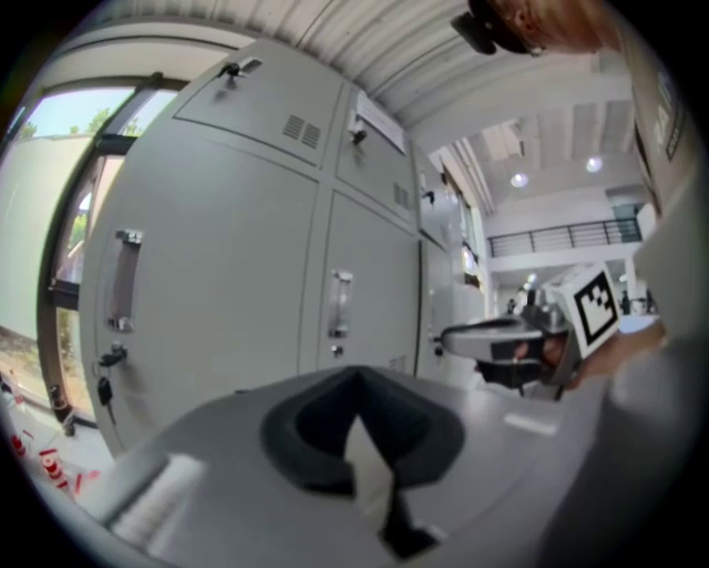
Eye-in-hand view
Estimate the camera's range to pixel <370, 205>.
I'd say 13.0 in.
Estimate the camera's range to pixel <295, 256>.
I'd say 8.7 in.
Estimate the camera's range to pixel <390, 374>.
I'd say 3.8 in.
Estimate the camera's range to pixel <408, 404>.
I'd say 2.4 in.
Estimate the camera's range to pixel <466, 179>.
I'd say 151.8 in.
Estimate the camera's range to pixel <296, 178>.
I'd say 8.9 in.
